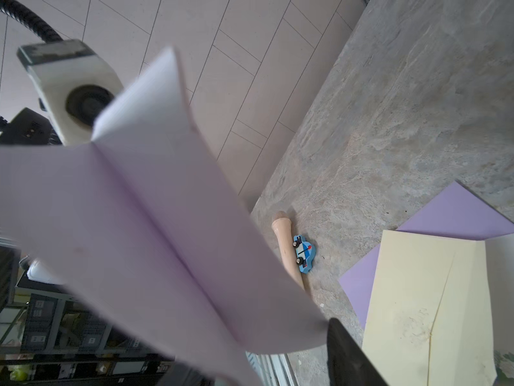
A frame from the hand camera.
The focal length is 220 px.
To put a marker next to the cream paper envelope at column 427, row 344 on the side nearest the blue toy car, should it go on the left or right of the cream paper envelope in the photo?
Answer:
Left
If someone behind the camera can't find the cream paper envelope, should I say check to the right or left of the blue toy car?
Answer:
Right
